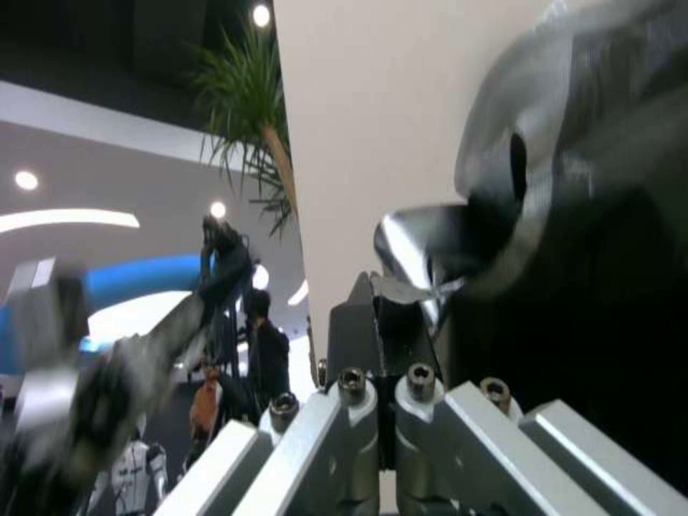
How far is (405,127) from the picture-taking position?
1.683 feet

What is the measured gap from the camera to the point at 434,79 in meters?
0.47

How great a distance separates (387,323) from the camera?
0.12m

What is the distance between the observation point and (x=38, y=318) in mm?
206

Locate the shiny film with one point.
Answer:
[588, 215]

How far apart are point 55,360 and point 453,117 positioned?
42.7cm

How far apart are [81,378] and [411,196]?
400mm

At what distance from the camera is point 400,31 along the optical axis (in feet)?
1.73

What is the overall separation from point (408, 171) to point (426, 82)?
0.306 feet

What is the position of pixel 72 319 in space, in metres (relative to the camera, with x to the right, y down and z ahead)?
(-0.171, 0.029, 0.218)

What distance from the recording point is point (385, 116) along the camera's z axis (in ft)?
1.82

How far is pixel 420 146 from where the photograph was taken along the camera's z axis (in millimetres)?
484

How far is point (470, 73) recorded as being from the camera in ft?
1.35

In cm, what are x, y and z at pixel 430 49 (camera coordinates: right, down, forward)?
(12.0, -21.5, 47.2)
